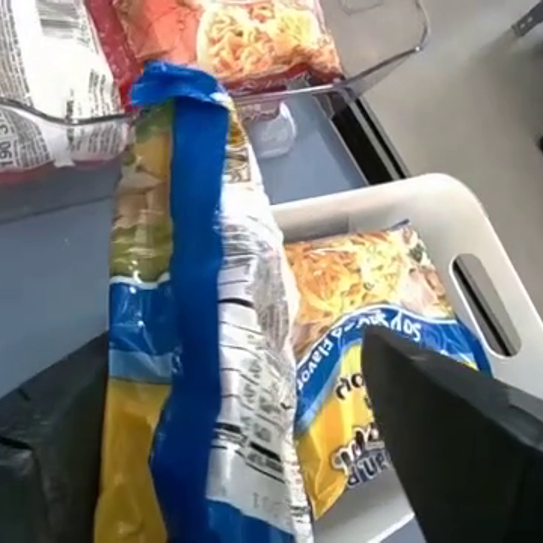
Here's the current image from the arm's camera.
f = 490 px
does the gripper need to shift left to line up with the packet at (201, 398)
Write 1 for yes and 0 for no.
1

